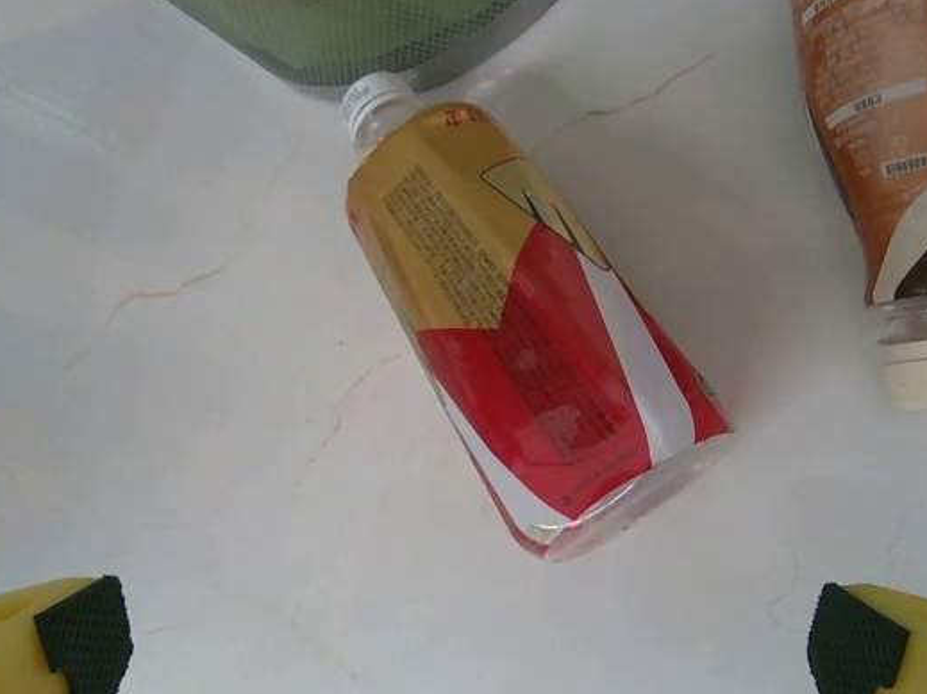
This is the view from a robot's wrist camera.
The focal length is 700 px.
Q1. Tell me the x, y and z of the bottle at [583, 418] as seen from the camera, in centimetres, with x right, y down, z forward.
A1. (3.1, 1.3, 17.7)

